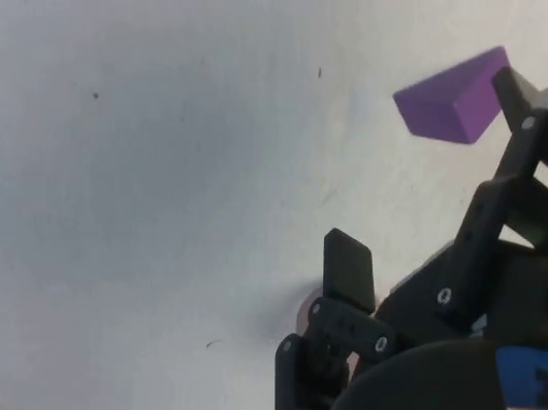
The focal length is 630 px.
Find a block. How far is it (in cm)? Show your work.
Pixel: (454, 98)
Edge pixels: (447, 69), (478, 138)
Span in the image = √((478 - 447)² + (138 - 69)²) = 76 px
Actual span ≈ 3.8 cm
Depth = focal length · actual span / span in the image = 630 · 3.8 / 76 = 31.5 cm
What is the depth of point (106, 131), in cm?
33.7
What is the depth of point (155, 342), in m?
0.48
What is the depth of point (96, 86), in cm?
31.7
